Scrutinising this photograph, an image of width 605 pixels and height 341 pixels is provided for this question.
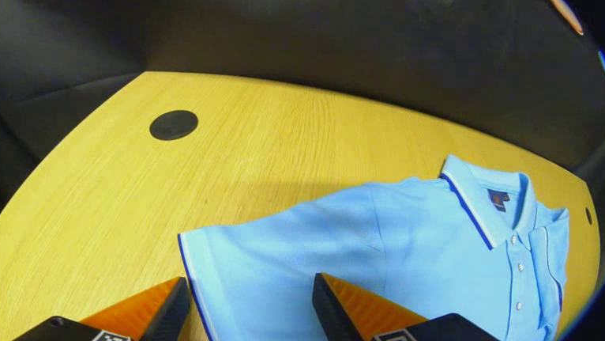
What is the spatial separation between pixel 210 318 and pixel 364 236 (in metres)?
0.118

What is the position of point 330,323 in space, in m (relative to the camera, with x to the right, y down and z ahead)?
(0.018, 0.086, 0.105)

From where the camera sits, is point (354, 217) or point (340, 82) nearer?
point (354, 217)

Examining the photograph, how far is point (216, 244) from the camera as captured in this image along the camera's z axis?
14.6 centimetres

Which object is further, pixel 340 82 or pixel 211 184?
pixel 340 82

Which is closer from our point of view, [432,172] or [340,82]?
[432,172]

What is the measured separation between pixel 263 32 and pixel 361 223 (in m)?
0.251

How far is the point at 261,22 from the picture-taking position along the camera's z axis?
0.241 m

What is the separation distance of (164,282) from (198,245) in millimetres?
35

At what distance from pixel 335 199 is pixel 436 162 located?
0.144 m

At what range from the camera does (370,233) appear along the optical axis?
0.568ft

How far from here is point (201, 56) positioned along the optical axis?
283 millimetres

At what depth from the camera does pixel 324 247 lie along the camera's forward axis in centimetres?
16.1

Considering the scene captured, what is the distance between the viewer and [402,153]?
246 mm

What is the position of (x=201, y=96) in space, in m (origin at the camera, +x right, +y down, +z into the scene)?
(-0.112, -0.098, 0.260)

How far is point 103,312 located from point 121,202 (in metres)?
0.103

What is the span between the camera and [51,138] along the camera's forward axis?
307 mm

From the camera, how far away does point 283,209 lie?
0.174 meters

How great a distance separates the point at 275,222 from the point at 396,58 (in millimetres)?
254

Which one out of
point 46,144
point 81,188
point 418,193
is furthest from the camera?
point 46,144

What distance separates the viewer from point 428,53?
24.7cm

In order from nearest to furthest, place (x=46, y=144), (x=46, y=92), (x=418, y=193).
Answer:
1. (x=418, y=193)
2. (x=46, y=92)
3. (x=46, y=144)

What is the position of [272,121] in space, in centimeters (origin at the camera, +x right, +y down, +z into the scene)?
(-2.9, -5.5, 24.2)
